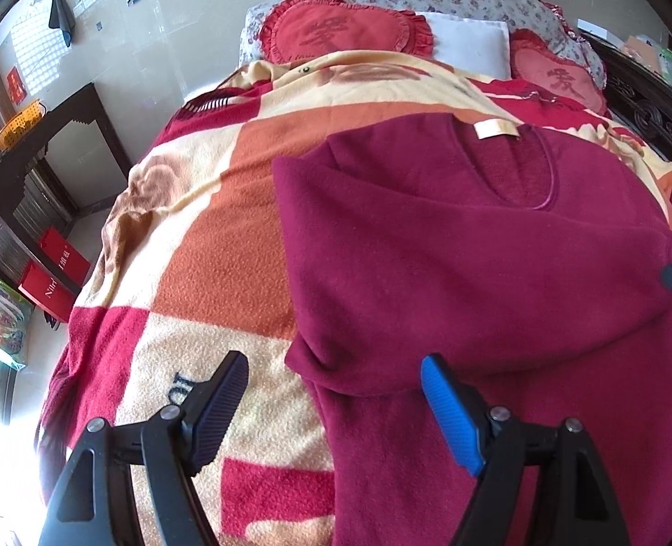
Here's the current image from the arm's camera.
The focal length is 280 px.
Prompt: Next, the distance between the dark red fleece sweater seen at <460, 261> and the cream label seen at <496, 128>.
Response: About 5.8 inches

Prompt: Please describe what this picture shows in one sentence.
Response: A partly folded maroon garment lies on a bed covered with a multicoloured patterned blanket, with pillows at the far end and two black gripper devices in the foreground.

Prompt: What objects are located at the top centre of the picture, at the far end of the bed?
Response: Red and white pillows

